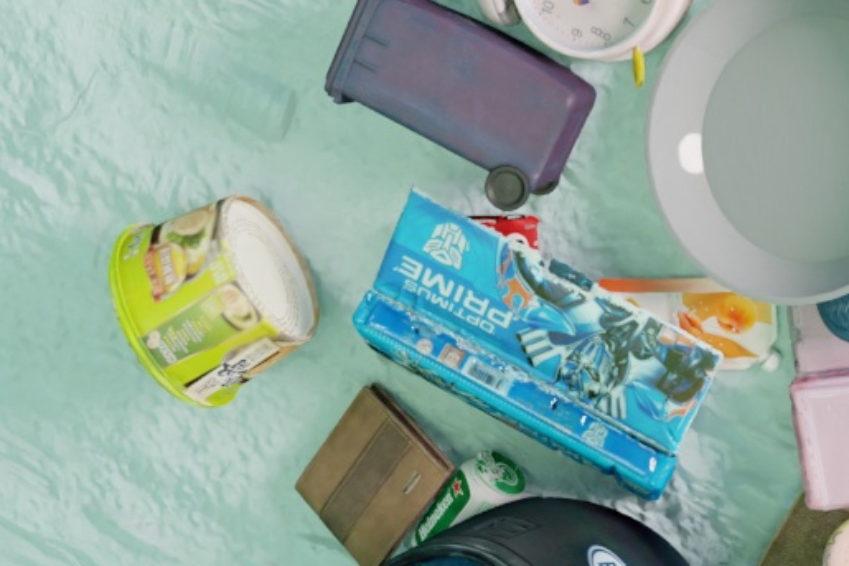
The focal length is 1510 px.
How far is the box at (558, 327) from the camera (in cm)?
103.5
